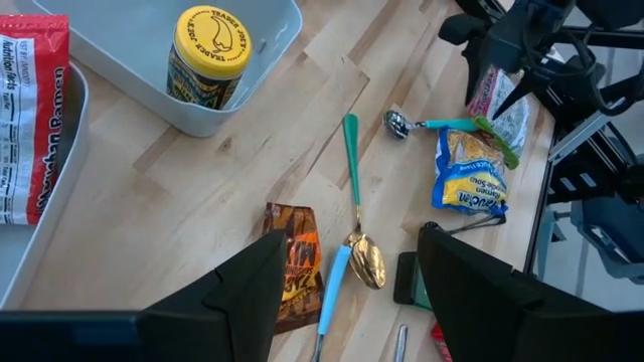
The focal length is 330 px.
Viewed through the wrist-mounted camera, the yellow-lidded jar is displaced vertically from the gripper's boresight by 6.5 cm up.
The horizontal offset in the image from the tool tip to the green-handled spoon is 3.3 cm to the right.
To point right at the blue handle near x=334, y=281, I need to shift 0.1 cm to the left and 14.7 cm down.
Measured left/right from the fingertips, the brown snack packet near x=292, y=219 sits 4.0 cm to the left.
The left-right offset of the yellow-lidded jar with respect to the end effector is 8.3 cm to the left.
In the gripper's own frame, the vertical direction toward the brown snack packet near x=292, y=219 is down.
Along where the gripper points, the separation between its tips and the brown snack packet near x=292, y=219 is 16.6 cm.
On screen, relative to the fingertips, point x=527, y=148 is higher.
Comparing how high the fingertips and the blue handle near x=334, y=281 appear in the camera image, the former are higher.
